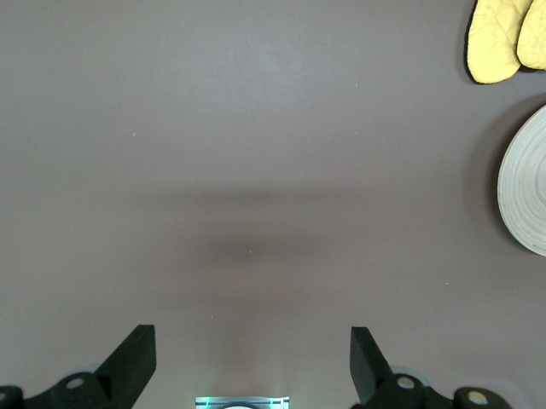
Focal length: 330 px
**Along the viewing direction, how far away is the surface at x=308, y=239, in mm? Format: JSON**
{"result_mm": 597}

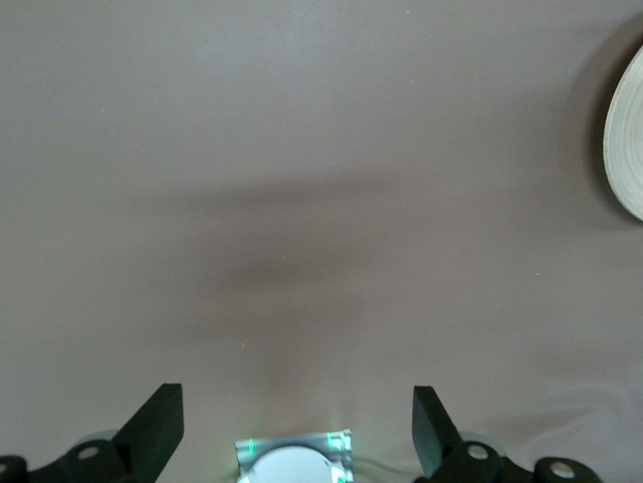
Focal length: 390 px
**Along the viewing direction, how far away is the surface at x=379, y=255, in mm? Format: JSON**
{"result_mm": 549}

